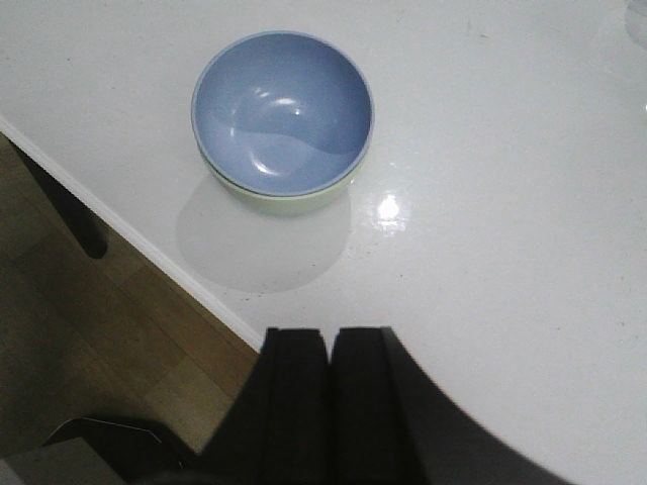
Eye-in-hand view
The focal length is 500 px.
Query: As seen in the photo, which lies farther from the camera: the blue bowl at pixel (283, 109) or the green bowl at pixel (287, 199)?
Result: blue bowl
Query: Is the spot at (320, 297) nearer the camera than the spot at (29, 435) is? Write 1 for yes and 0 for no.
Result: 1
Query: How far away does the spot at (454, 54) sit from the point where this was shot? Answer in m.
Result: 0.517
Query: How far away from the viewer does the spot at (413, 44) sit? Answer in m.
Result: 0.522
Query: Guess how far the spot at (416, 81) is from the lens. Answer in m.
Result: 0.494
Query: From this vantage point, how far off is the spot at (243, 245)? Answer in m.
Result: 0.394
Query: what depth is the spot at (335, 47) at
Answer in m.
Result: 0.377
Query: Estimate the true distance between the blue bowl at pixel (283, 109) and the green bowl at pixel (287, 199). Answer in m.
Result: 0.115
